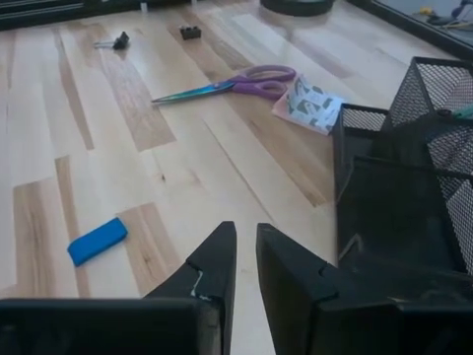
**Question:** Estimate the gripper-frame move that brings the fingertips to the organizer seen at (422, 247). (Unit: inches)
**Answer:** right: 6.8; down: 3.9; forward: 5.8

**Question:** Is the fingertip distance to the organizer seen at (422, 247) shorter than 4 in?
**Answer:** No

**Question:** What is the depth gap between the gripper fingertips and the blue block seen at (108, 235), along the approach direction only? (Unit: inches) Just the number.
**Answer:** 5.9

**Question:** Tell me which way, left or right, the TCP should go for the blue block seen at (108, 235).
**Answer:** left

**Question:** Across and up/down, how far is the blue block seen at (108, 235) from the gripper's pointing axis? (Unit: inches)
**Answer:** left: 4.1; down: 3.5

